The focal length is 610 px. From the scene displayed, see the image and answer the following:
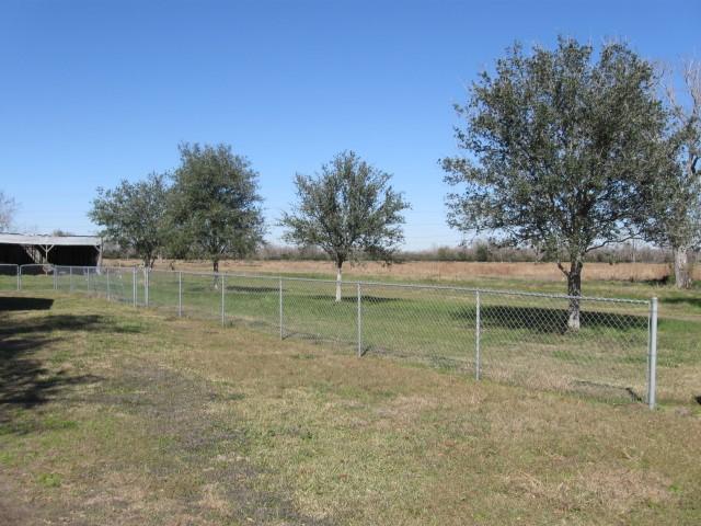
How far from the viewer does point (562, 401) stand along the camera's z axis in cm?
689

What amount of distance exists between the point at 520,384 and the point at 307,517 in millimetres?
4858

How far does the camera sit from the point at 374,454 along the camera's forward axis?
498 centimetres

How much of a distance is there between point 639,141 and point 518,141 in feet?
8.30

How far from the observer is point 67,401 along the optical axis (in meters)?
6.71

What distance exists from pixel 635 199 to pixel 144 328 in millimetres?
11327

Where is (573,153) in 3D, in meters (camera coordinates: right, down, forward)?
(4.83, -2.36, 13.16)

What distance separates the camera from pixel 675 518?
3.80 m

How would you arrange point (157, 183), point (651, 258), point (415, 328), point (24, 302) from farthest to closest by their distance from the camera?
point (651, 258) → point (157, 183) → point (24, 302) → point (415, 328)

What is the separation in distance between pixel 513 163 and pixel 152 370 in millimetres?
9347

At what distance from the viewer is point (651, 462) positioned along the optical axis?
4816mm

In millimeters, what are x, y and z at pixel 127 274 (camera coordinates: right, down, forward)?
(-8638, 446, 23531)

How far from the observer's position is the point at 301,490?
13.8ft

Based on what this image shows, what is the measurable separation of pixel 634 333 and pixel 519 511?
444 inches

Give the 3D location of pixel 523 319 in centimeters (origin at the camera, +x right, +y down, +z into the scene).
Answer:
(475, 155, 1672)

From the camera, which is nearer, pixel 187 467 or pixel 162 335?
pixel 187 467

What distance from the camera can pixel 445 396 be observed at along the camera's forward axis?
713cm

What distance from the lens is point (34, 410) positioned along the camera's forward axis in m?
6.30

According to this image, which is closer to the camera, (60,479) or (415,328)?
(60,479)

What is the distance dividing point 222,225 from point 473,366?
21.2 m

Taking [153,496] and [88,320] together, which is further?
[88,320]

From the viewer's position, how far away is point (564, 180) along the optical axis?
13.2m

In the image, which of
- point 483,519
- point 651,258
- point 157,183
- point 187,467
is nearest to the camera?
point 483,519
